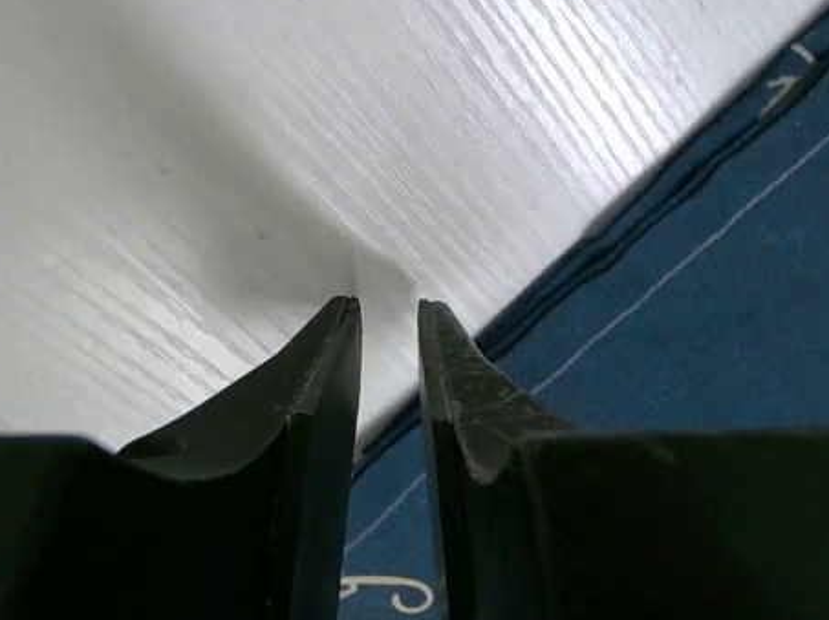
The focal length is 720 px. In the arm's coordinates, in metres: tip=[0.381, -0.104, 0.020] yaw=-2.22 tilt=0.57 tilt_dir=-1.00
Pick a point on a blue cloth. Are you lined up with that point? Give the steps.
Blue cloth: pixel (815, 288)
Going straight down, the gripper lands at: (381, 299)
Error right in the image ≈ 0.111 m
Error up in the image ≈ -0.009 m
Image right, in the arm's axes = (cos(yaw), sin(yaw)) = (cos(-2.22), sin(-2.22)) = (-0.605, -0.797)
Image up, in the arm's axes = (-sin(yaw), cos(yaw)) = (0.797, -0.605)
Move = error right × image right + error up × image up = 0.111 × (-0.605, -0.797) + (-0.009) × (0.797, -0.605) = (-0.074, -0.083) m
Goal = tip + move = (0.381, -0.104) + (-0.074, -0.083) = (0.307, -0.187) m
Length of the move = √((-0.074)² + (-0.083)²) = 0.111 m
Lined up (within 0.02 m)? 0.111 ≥ 0.02, so no
